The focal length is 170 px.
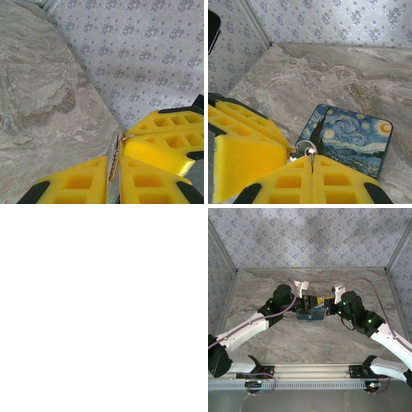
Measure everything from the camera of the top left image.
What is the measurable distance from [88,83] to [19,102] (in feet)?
1.017

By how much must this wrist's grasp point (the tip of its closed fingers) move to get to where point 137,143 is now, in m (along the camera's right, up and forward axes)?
(0.015, 0.010, 0.007)

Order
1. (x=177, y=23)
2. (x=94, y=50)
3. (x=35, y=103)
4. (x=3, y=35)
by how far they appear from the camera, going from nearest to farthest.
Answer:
(x=35, y=103) < (x=3, y=35) < (x=177, y=23) < (x=94, y=50)

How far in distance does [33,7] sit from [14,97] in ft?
1.398

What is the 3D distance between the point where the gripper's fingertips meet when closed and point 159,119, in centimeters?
5.0

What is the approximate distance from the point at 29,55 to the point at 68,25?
0.984 ft

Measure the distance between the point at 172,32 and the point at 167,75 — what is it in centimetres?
14.9

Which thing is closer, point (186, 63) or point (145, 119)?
point (145, 119)

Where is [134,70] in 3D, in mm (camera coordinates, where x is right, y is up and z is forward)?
(128, 124, 659)

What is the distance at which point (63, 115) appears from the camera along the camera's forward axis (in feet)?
1.613

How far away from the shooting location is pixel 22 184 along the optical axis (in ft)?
1.074

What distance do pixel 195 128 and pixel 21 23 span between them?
2.004 feet

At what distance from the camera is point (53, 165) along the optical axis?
1.289 ft

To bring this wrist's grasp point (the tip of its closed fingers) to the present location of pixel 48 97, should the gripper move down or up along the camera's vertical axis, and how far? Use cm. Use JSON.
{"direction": "up", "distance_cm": 4.8}

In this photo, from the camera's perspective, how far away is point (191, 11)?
52.0 centimetres

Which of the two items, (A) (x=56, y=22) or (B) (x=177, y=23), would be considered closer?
(B) (x=177, y=23)

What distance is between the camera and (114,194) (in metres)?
0.490

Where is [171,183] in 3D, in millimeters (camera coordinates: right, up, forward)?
(26, -30, 61)

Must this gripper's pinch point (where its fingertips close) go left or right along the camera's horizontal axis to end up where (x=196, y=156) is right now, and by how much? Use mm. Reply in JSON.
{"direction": "right", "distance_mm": 45}

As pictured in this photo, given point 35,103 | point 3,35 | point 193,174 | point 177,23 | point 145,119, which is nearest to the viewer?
point 193,174

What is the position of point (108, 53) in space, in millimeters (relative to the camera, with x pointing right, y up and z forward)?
(26, 200, 686)

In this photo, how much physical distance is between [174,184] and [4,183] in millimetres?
341

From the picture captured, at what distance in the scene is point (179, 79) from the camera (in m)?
0.595

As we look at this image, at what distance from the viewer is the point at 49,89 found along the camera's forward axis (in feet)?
1.642

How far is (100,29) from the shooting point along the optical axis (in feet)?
2.198

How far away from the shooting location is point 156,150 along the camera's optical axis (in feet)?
0.310

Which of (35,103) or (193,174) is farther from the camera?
(35,103)
